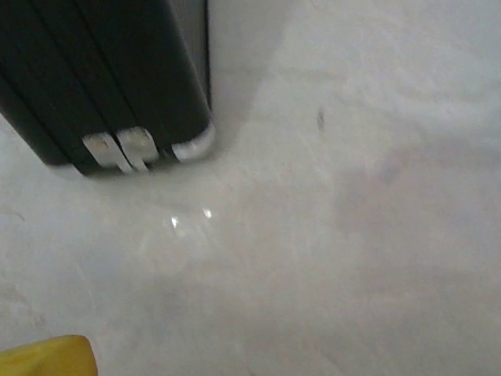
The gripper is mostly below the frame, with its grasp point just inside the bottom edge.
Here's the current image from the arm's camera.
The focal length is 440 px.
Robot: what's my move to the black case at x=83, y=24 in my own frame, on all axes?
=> In gripper coordinates, the offset from the fingertips to the black case is 6.1 cm left, 6.3 cm up and 5.7 cm forward.
